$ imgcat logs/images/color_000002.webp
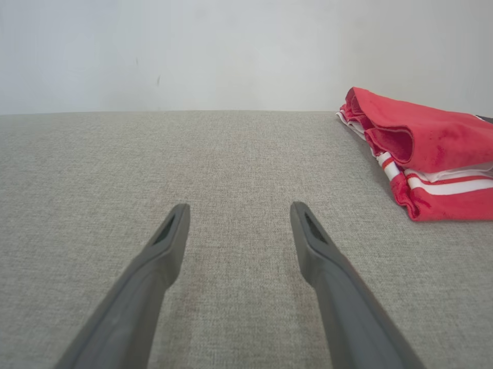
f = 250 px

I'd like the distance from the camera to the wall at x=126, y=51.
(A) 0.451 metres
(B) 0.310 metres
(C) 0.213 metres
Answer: A
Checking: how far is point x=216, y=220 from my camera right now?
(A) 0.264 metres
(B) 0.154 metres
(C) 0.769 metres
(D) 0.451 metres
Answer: B
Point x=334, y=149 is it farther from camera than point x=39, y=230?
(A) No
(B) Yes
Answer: B
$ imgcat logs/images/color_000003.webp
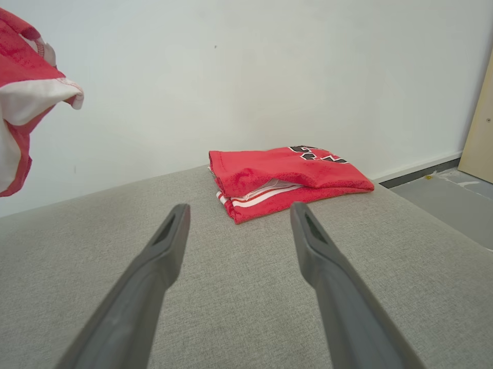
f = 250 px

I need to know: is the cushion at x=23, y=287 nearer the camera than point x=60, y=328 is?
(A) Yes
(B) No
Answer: B
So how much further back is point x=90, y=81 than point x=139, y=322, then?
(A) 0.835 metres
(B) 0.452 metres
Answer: B
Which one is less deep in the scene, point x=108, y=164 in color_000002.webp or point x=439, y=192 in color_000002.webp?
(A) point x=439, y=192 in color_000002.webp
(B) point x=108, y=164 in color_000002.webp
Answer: A
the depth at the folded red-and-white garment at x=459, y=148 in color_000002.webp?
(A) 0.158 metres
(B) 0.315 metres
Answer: A
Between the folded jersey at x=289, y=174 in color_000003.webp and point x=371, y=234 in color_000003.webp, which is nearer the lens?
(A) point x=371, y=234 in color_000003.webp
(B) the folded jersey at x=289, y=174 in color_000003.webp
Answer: A
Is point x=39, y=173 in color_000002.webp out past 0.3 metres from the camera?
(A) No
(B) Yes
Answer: A
